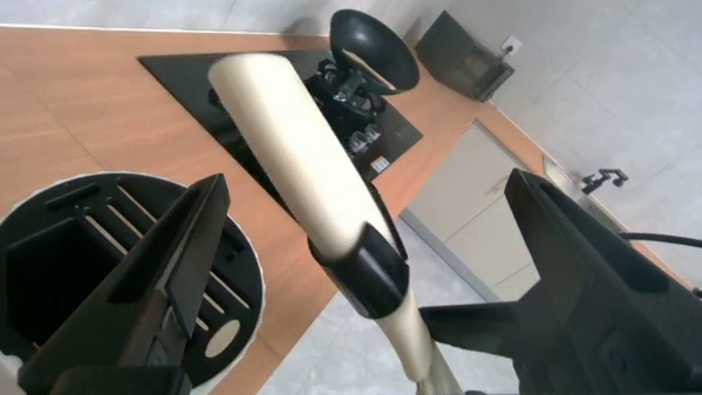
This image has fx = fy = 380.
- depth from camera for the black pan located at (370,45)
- Depth: 103.3 centimetres.
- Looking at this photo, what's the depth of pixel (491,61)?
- Roughly 165.6 centimetres from the viewpoint.
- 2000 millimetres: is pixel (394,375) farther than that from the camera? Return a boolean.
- false
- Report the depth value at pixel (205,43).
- Close to 71.9 centimetres.
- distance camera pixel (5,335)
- The camera is 16.1 centimetres from pixel (5,335).
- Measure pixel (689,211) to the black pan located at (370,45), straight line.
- Somewhere around 166.9 centimetres.
